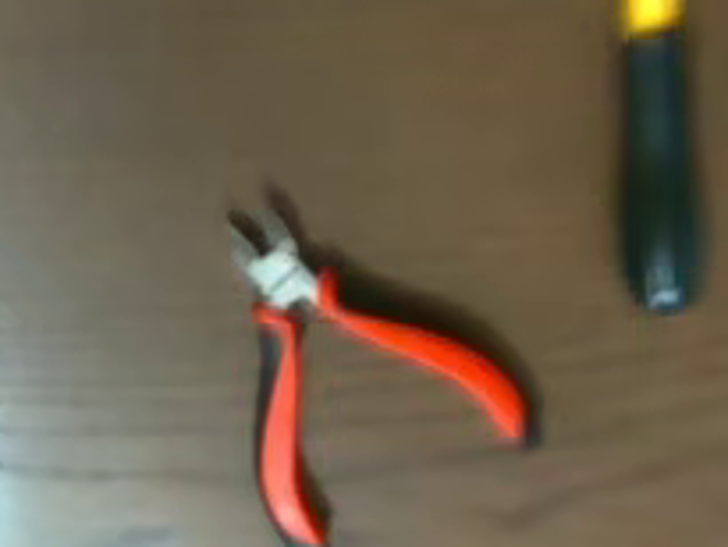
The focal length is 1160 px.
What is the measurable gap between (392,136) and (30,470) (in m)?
0.143

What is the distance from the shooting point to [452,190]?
0.334 meters

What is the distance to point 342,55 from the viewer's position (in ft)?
1.048

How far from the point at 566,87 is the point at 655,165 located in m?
0.031

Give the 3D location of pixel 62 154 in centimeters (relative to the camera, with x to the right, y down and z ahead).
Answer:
(-8.4, -3.3, 31.1)

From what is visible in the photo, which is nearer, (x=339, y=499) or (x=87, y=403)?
(x=87, y=403)

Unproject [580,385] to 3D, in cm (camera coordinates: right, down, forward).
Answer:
(6.0, 3.3, 35.6)

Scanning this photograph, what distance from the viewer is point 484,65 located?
0.327 metres

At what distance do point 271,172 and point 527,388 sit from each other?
0.099 metres

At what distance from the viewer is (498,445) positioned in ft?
1.167

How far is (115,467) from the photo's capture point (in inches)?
13.25

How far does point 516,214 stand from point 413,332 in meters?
0.044

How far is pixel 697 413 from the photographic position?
0.364 meters

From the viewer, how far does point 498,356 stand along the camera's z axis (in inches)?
13.73

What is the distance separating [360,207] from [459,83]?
43 mm

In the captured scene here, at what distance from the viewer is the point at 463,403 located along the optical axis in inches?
13.80

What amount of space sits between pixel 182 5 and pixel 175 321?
0.291 feet

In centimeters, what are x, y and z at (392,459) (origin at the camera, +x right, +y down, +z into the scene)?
(0.7, 5.5, 35.1)

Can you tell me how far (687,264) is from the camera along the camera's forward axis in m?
0.331

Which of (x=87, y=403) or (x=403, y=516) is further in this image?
(x=403, y=516)
